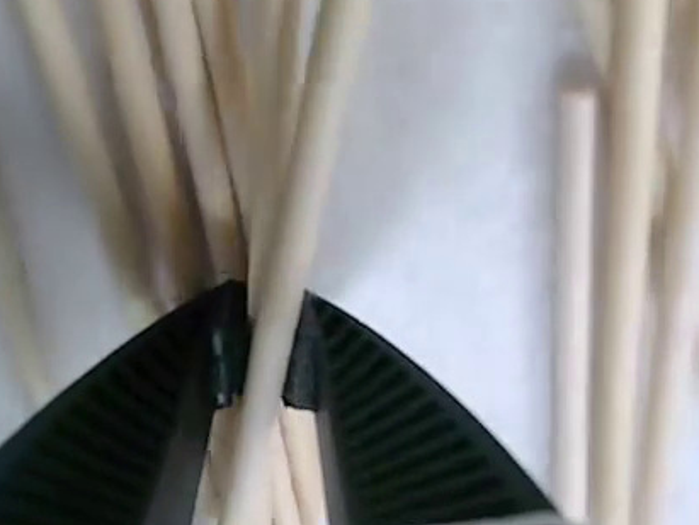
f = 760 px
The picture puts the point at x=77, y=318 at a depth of 126 millimetres.
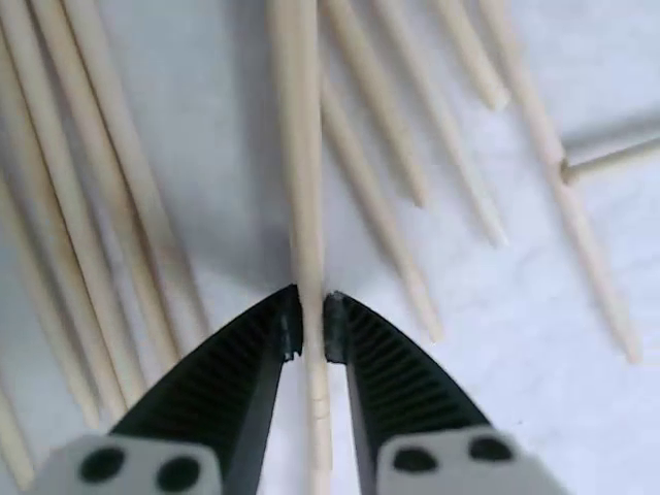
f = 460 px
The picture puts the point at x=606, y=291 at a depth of 130 millimetres.
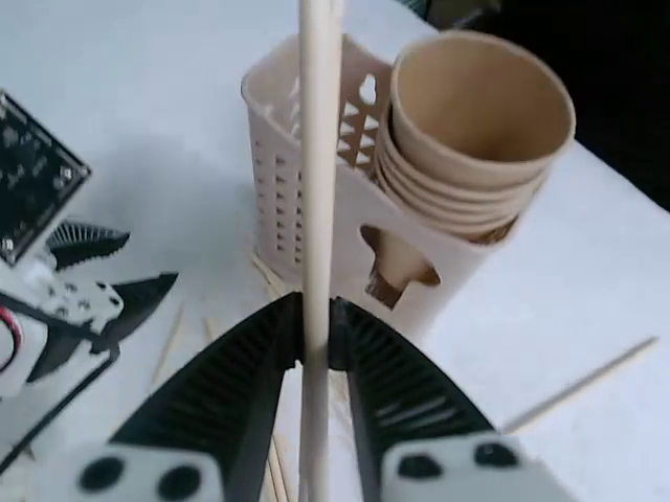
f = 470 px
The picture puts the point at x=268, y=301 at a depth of 344 millimetres.
